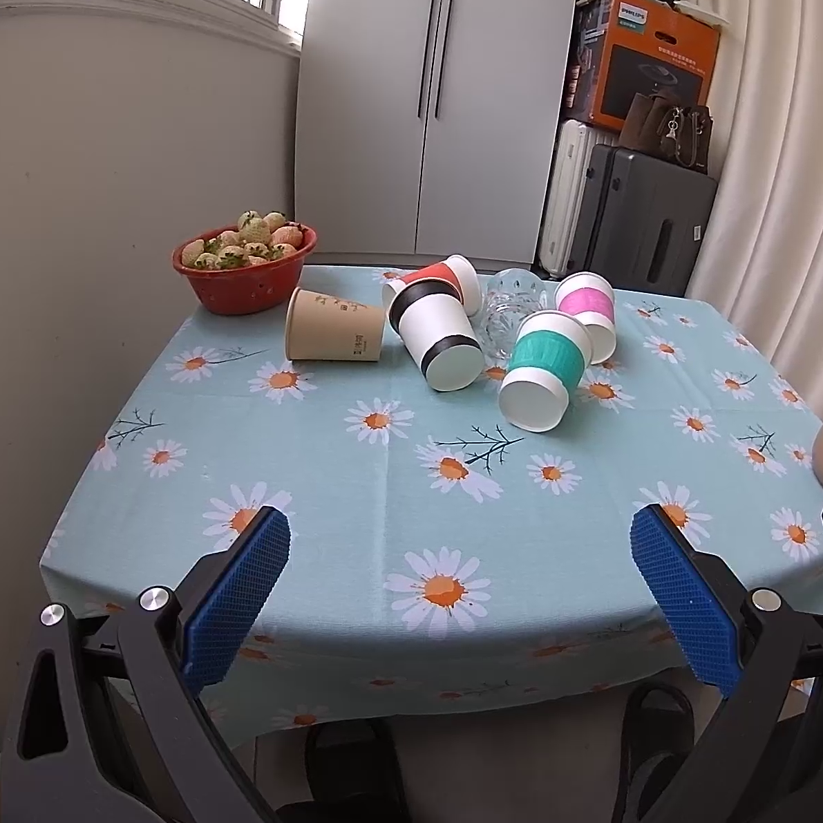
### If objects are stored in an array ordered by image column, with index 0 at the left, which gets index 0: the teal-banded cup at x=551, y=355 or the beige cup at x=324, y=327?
The beige cup.

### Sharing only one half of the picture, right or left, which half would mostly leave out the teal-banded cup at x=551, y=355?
Left.

